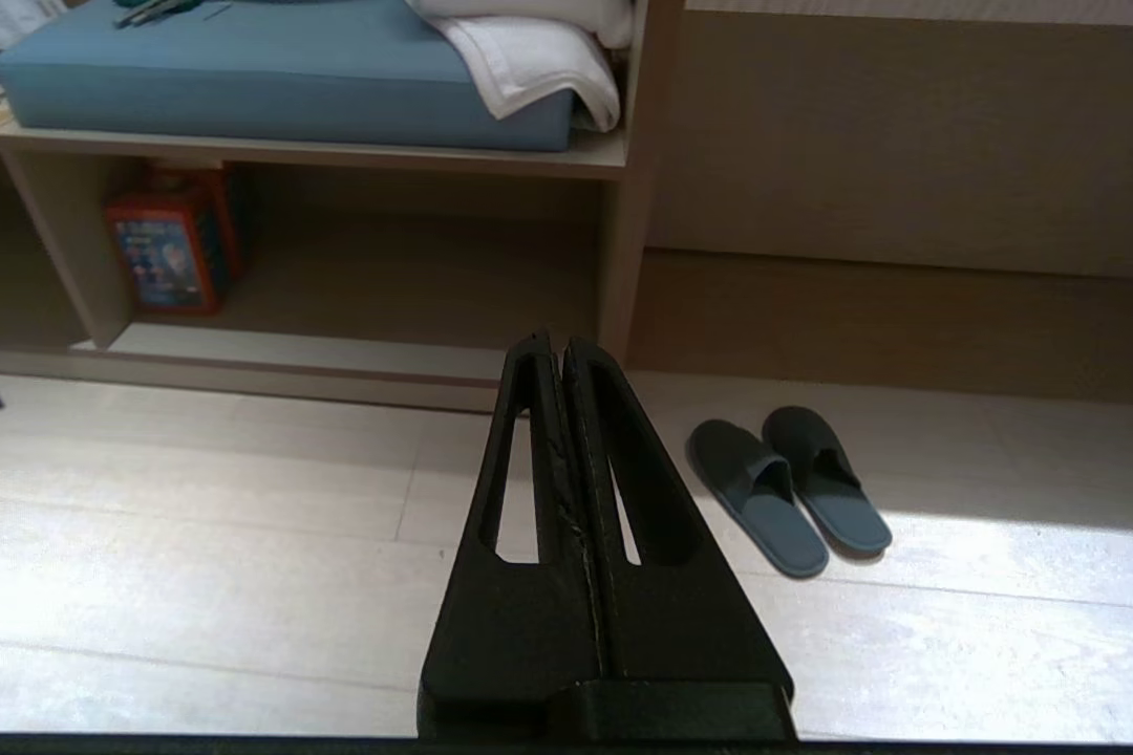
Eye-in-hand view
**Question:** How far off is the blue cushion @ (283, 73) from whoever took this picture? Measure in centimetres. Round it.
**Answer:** The distance between the lens and the blue cushion @ (283, 73) is 79cm.

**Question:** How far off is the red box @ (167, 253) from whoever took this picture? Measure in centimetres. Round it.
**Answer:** The distance between the lens and the red box @ (167, 253) is 107cm.

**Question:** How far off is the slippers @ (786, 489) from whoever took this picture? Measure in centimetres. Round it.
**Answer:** The distance between the lens and the slippers @ (786, 489) is 94cm.

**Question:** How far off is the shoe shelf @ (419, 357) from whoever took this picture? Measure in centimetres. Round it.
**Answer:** The distance between the lens and the shoe shelf @ (419, 357) is 107cm.

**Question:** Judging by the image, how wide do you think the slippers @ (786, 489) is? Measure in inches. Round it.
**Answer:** The width of the slippers @ (786, 489) is 4in.

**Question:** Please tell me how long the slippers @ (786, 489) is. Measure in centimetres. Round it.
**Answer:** Measured end to end, the slippers @ (786, 489) is approximately 26cm.

